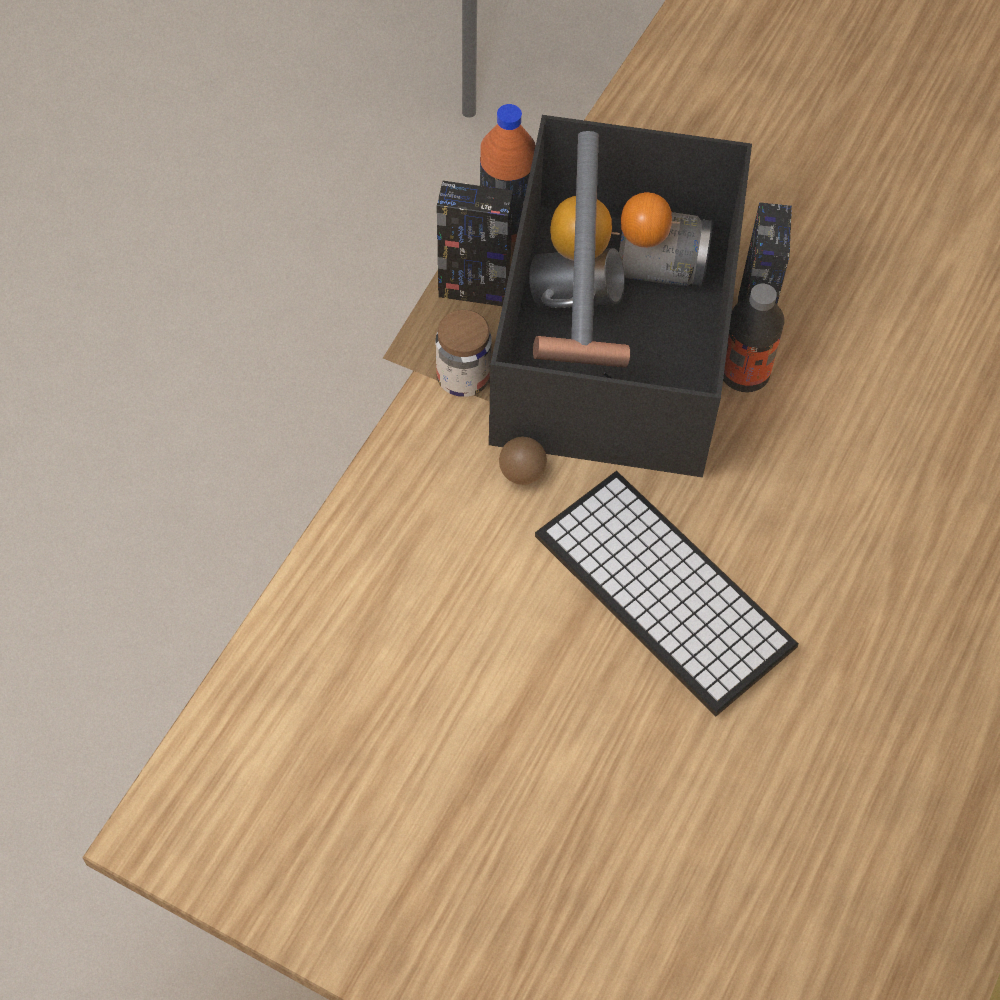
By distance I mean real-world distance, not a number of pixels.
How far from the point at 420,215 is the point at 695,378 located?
1.243 metres

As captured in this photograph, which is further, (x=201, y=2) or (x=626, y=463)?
(x=201, y=2)

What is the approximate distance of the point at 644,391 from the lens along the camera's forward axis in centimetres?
196.4

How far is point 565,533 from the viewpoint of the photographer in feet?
6.687

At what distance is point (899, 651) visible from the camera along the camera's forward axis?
198.6 cm

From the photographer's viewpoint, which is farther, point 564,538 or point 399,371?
point 399,371

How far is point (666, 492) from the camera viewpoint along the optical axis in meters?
2.086

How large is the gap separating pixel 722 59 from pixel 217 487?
112.1cm

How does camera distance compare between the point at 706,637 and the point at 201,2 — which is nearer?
the point at 706,637

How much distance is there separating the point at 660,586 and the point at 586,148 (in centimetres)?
52.4

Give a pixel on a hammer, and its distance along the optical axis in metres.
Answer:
(583, 275), 2.045 metres

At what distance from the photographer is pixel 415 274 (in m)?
3.213

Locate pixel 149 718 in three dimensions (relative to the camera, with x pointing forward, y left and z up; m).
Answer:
(2.759, 0.552, -0.344)

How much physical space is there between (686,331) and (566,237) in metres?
0.217

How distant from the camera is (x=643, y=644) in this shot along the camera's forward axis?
6.500 feet

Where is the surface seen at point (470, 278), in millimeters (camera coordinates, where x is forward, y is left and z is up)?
(2181, 37, 276)

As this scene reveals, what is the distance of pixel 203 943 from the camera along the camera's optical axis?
2.580 metres

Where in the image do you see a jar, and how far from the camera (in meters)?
(463, 353), 2.069 meters

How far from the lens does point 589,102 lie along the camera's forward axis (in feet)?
11.268
